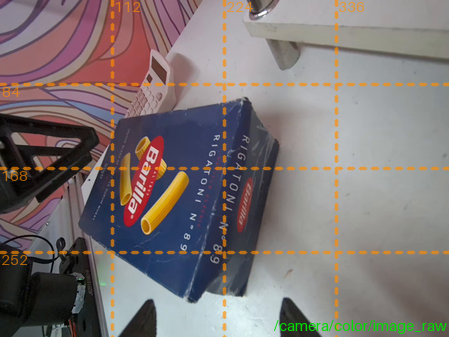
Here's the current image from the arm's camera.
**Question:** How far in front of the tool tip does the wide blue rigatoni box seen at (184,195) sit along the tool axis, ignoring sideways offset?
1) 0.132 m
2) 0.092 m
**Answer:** 2

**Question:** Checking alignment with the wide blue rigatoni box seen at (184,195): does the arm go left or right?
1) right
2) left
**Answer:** 2

